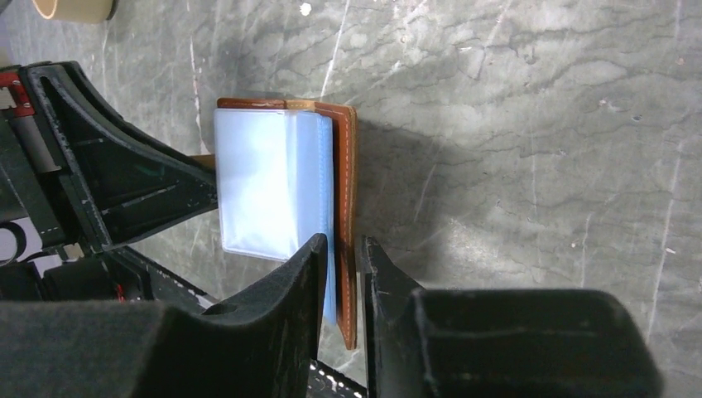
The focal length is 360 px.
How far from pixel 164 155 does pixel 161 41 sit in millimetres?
129

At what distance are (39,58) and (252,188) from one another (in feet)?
1.559

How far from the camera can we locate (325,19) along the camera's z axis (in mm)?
186

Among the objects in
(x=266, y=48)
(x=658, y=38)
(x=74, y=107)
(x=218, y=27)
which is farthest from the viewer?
(x=218, y=27)

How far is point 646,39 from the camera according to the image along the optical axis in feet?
0.373

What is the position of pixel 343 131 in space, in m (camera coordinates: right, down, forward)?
(-0.006, -0.026, 0.144)

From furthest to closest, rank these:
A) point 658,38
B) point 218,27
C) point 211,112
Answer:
point 211,112 > point 218,27 > point 658,38

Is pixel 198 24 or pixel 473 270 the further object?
pixel 198 24

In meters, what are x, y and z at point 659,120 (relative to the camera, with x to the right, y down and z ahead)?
(0.099, -0.025, 0.116)

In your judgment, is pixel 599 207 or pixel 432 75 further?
pixel 432 75

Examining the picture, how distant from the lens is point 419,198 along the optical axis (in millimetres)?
176

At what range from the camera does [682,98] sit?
0.112 m

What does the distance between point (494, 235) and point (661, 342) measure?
68mm

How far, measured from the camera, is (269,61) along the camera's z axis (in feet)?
0.712

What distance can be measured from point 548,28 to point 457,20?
36 mm

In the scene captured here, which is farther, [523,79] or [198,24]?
[198,24]

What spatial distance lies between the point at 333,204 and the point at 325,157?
0.065 ft

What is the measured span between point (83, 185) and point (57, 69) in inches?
2.30

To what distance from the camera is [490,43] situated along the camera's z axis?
0.142 meters

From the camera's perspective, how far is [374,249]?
12.0 centimetres

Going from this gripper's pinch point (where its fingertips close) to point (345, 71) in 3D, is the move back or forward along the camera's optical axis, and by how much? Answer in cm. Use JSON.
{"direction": "forward", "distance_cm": 3.6}

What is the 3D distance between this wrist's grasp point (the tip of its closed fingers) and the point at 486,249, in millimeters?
65

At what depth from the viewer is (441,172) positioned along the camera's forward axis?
16.6 cm

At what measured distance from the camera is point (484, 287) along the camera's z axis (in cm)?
16.5

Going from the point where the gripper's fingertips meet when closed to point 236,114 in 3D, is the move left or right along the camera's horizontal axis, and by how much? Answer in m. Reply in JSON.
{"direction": "left", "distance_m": 0.066}

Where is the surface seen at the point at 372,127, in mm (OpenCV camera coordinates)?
(7, -36, 183)

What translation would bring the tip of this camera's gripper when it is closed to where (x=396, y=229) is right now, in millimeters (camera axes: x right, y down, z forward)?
(26, -2, 38)
